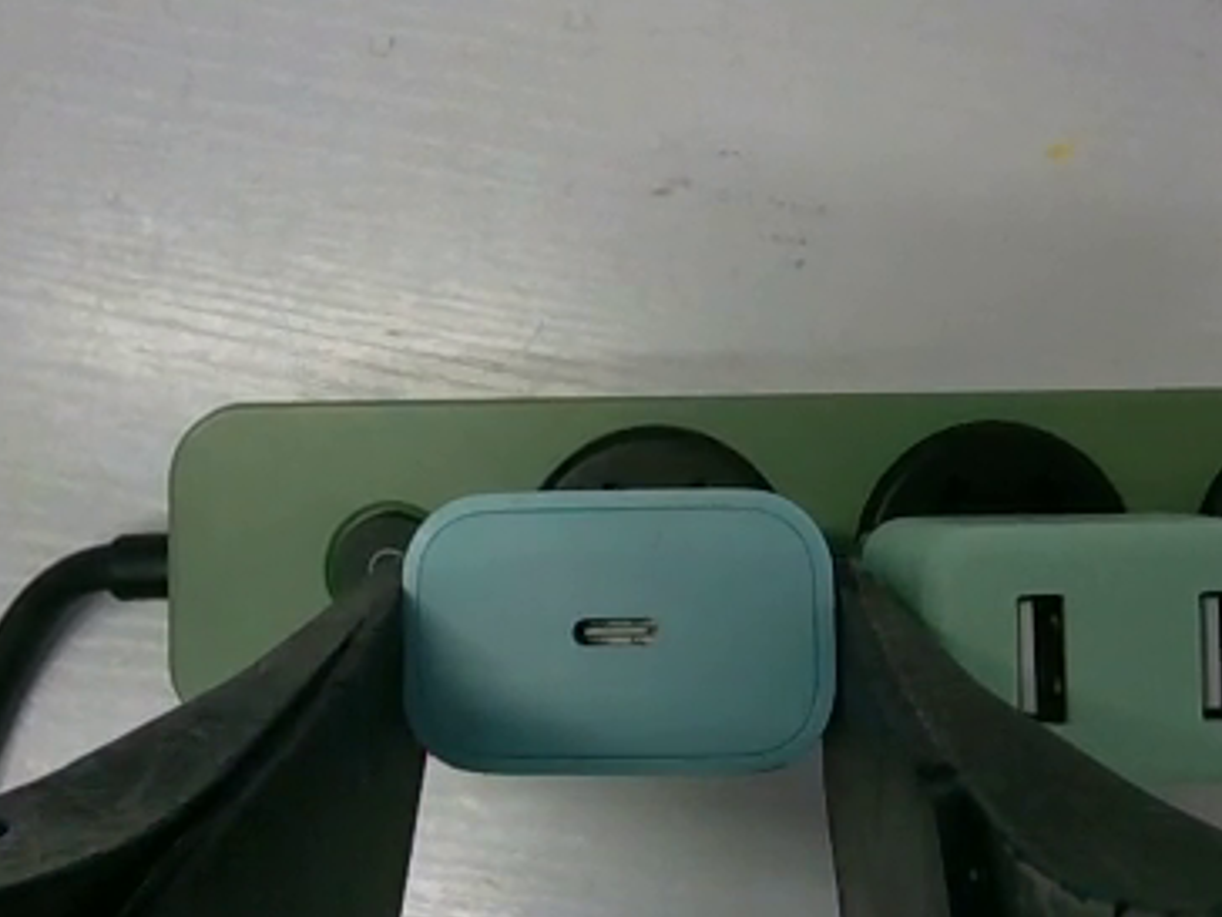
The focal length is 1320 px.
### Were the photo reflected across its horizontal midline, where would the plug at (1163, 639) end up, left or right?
right

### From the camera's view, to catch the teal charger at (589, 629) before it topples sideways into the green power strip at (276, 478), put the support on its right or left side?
left

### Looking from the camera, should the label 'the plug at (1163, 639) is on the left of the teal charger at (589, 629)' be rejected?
yes

